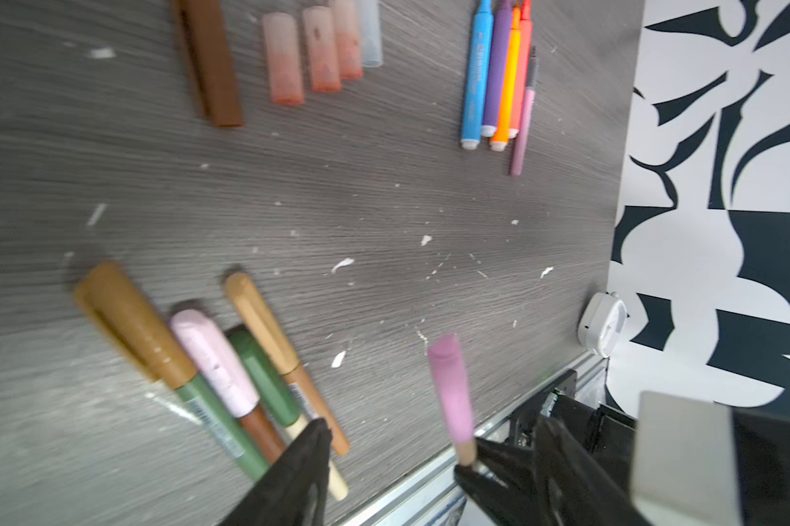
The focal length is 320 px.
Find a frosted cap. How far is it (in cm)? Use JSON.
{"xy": [374, 46], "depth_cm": 19.0}
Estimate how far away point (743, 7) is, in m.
0.538
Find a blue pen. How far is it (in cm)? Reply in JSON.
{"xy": [477, 76], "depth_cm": 26.2}
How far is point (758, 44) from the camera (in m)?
0.528
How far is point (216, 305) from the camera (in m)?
0.161
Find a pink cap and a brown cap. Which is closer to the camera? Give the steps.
Pink cap: at (198, 334), depth ≈ 14.6 cm
Brown cap: at (111, 302), depth ≈ 12.6 cm
Compare the depths: 12.6 < 14.6
Closer to the camera: brown cap
